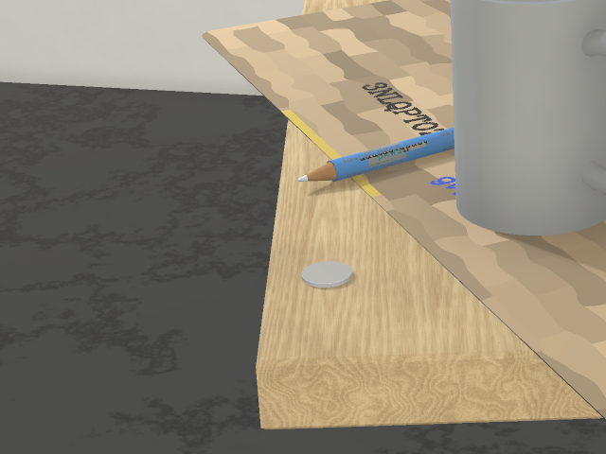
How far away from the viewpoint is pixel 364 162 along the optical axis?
2.525 ft

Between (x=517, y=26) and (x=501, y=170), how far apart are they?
0.062m

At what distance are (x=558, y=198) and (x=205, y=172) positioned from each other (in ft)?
8.400

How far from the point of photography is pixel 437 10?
3.237 ft

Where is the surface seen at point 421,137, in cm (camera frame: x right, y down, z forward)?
(5.4, -4.0, 78.5)

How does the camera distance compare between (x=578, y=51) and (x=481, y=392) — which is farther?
(x=578, y=51)

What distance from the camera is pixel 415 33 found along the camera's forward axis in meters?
0.952

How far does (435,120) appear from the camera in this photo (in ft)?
2.723

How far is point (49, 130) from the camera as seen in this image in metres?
3.499

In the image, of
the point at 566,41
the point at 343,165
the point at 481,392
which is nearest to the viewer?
the point at 481,392

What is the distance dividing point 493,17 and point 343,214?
0.115 meters

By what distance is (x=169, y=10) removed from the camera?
358.9 centimetres

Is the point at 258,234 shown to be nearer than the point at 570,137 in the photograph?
No

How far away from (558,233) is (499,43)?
8.4cm

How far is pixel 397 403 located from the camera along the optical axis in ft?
2.063

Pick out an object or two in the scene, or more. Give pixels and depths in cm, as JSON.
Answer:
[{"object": "coin", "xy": [327, 274], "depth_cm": 68.1}]

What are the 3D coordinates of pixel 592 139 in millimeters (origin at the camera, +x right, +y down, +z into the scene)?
(116, -35, 694)

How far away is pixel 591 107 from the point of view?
27.07 inches
